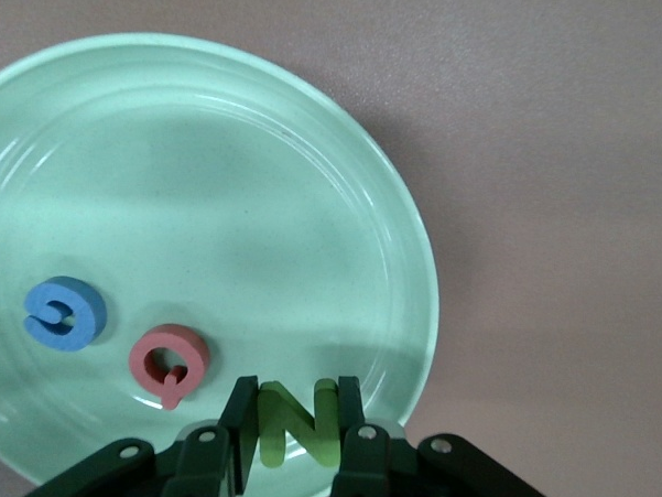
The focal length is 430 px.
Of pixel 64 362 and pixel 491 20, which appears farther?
pixel 64 362

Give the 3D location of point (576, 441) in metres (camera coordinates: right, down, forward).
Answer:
(0.115, 0.090, 0.200)

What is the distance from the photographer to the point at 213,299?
0.18 meters

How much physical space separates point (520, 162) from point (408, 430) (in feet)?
0.42

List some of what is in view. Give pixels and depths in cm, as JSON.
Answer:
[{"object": "blue letter", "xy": [67, 314], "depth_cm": 17.5}]

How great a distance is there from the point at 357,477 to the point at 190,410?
0.402 ft

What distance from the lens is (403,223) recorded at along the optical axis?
15.3 centimetres

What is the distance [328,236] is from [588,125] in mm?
105

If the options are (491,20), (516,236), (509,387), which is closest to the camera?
(491,20)

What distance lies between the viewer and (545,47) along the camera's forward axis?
15.0cm

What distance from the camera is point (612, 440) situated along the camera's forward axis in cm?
20.0

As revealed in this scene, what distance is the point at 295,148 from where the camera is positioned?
0.15m

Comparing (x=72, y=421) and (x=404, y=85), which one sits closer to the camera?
(x=404, y=85)

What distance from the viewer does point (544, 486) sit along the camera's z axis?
20.9cm

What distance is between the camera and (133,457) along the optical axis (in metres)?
0.10

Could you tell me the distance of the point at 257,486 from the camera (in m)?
0.19

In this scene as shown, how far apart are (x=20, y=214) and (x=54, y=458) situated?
0.350 feet

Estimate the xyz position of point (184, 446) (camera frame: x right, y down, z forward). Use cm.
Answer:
(-3.9, 5.2, 11.2)
